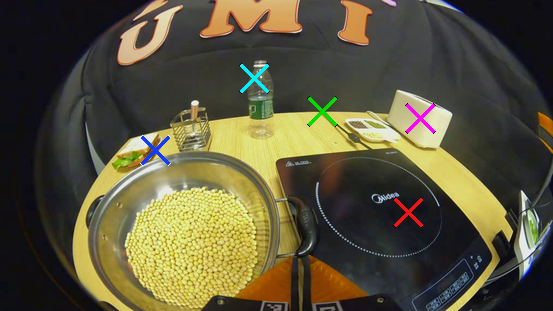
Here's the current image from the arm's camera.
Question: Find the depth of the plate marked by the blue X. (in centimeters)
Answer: 41.7 cm

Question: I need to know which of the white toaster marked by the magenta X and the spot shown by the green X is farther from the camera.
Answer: the spot shown by the green X

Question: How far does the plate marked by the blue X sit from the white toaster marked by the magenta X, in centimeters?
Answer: 78.9 cm

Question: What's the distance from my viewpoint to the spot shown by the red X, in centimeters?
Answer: 17.5 cm

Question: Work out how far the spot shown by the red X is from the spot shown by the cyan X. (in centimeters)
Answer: 43.1 cm

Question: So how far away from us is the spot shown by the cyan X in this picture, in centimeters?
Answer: 38.3 cm

